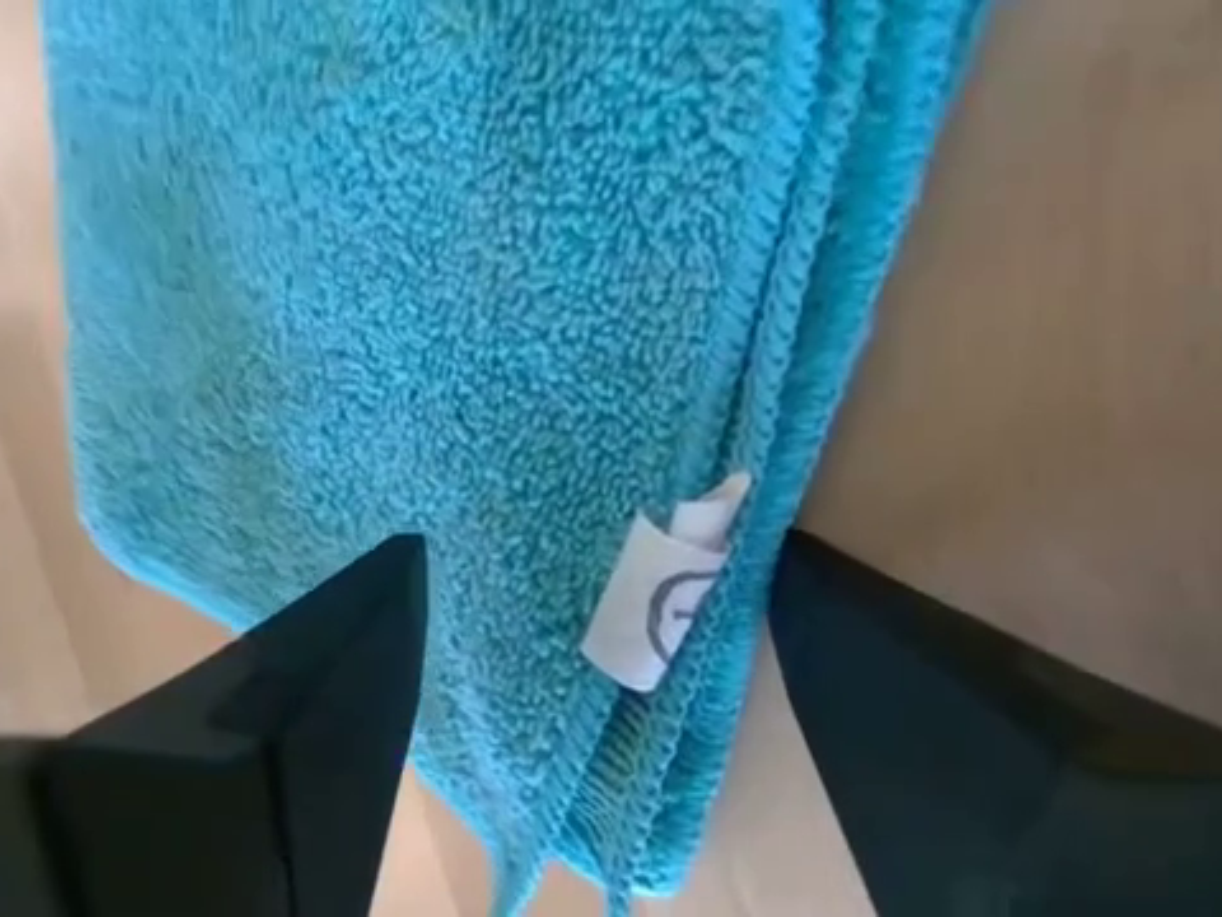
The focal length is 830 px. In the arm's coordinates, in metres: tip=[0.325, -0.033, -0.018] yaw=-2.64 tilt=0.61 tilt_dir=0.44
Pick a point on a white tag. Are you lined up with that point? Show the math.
White tag: pixel (665, 599)
Spot straight below the gripper: (592, 598)
Error right in the image ≈ 0.013 m
Error up in the image ≈ 0.008 m
Image right, in the arm's axes = (cos(yaw), sin(yaw)) = (cos(-2.64), sin(-2.64)) = (-0.877, -0.481)
Image up, in the arm's axes = (-sin(yaw), cos(yaw)) = (0.481, -0.877)
Move = error right * image right + error up * image up = 0.013 * (-0.877, -0.481) + 0.008 * (0.481, -0.877) = (-0.008, -0.013) m
New position = tip + move = (0.325, -0.033) + (-0.008, -0.013) = (0.317, -0.046) m
Length of the move = sqrt((-0.008)^2 + (-0.013)^2) = 0.015 m
Lined up (within 0.02 m)? 0.015 < 0.02, so yes
